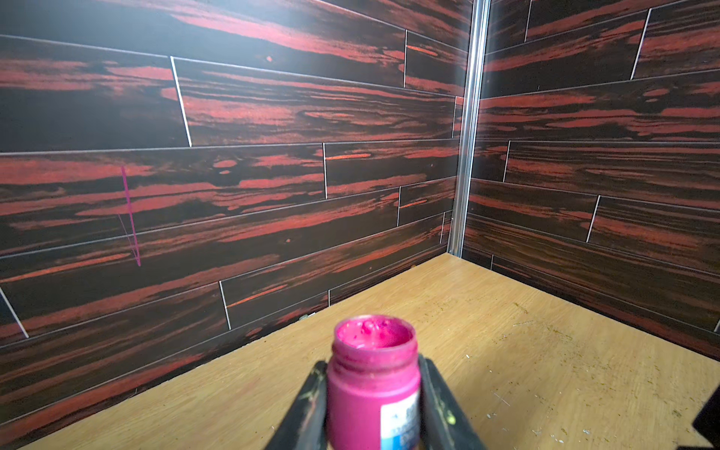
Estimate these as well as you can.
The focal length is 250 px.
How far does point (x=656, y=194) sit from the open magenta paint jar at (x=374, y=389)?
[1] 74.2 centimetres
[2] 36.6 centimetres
[1] 74.2 centimetres
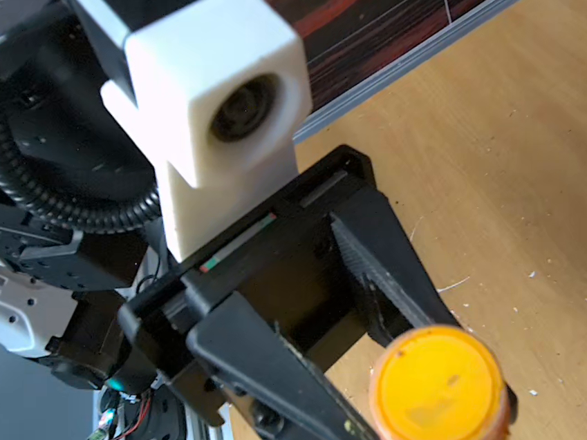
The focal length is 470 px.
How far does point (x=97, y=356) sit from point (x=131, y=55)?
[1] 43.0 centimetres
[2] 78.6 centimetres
[1] 43.0 centimetres
